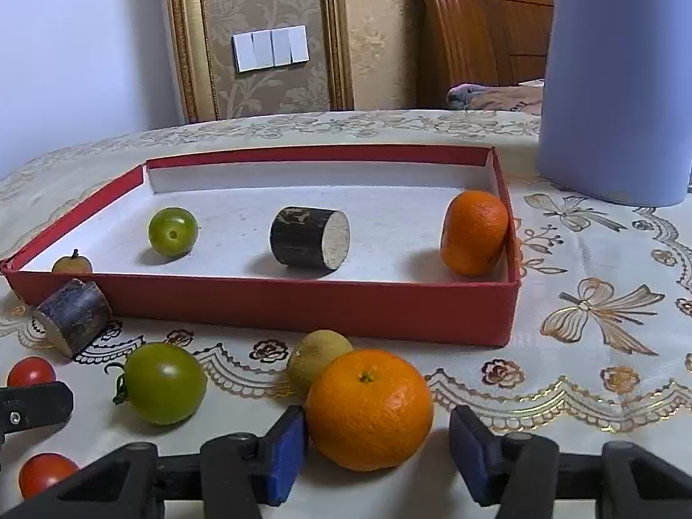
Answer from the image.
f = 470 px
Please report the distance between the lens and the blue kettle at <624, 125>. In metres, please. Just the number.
0.312
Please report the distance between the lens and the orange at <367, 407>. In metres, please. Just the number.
0.128
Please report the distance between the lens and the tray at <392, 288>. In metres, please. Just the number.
0.194
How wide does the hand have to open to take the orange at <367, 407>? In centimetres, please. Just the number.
3.7
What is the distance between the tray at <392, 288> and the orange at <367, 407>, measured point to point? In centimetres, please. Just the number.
7.6
